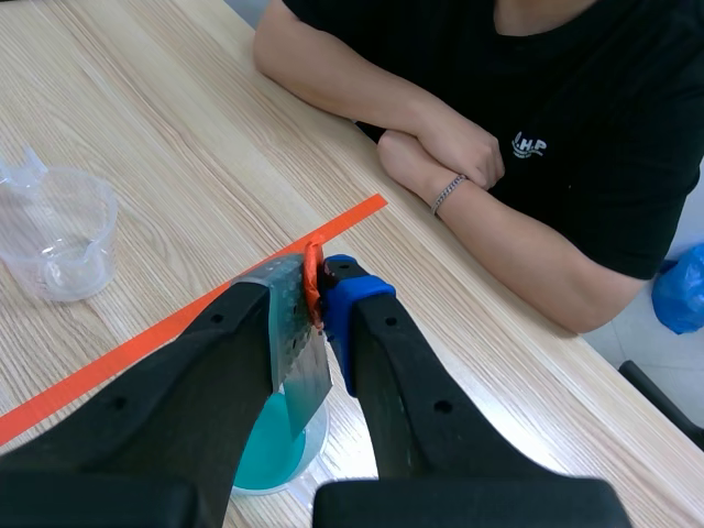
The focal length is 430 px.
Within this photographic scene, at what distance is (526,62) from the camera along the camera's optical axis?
0.46m

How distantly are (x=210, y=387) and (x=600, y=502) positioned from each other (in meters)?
0.06

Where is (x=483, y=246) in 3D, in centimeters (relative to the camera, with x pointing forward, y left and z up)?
(50.5, -14.6, 1.7)

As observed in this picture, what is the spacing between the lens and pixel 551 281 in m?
0.48

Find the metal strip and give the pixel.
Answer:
(299, 341)

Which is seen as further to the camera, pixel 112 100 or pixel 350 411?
pixel 112 100

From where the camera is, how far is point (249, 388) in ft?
0.31

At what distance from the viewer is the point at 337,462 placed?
1.221 ft

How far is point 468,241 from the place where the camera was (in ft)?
1.70

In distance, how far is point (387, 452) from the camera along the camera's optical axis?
7.7 cm

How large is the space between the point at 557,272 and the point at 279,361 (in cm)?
43.2

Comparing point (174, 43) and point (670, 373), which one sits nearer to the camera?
point (174, 43)

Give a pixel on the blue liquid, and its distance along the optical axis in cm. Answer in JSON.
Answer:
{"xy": [273, 439], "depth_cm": 35.8}

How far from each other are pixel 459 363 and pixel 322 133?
0.34 metres

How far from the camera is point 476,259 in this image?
526 mm

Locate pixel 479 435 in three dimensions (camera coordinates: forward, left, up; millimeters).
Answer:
(61, -17, -25)

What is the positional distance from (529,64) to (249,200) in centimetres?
33.9

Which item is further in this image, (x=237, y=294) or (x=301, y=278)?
(x=301, y=278)

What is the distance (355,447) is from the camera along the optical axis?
1.253ft
